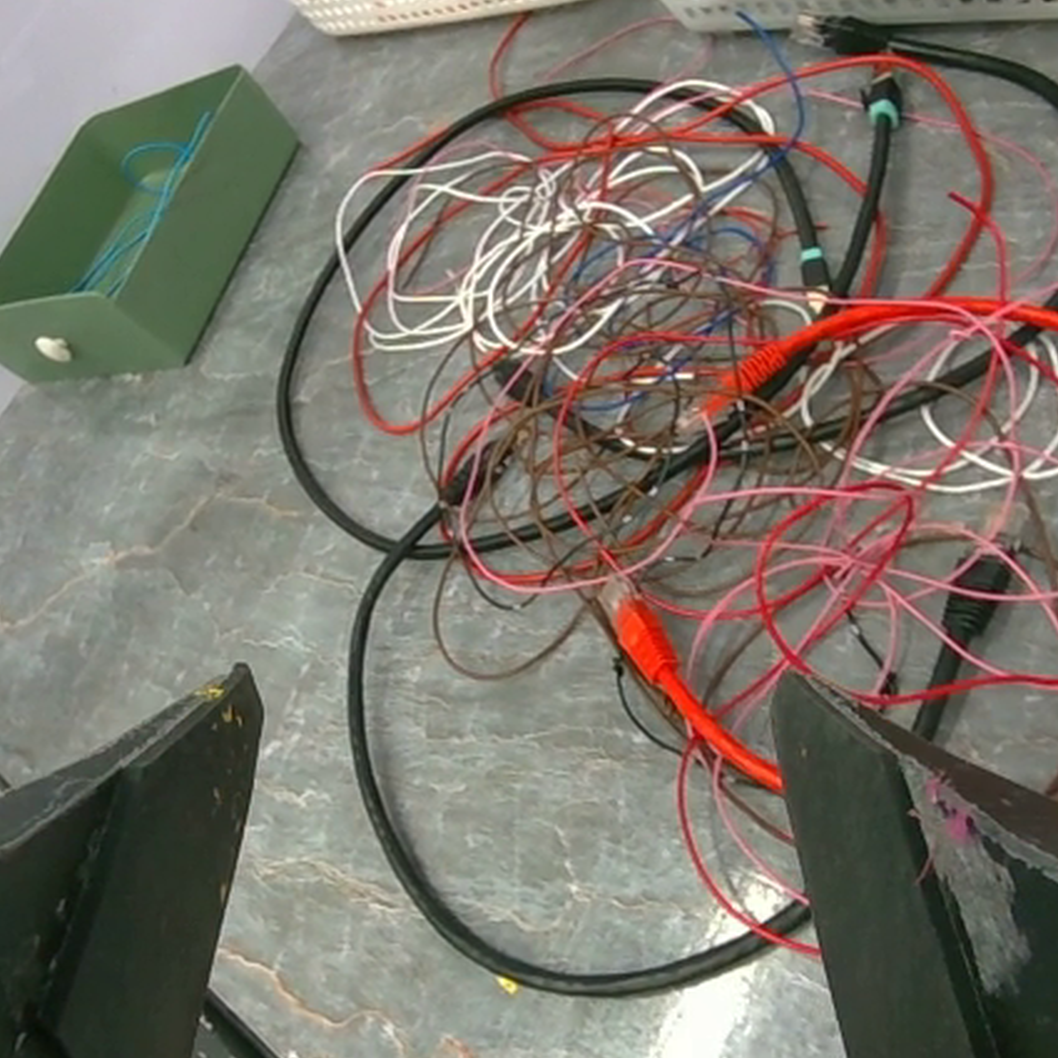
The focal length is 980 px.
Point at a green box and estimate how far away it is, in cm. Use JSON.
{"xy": [48, 329], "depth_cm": 59.4}
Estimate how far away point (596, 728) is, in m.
0.334
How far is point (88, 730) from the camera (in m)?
0.470
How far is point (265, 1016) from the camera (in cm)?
34.5
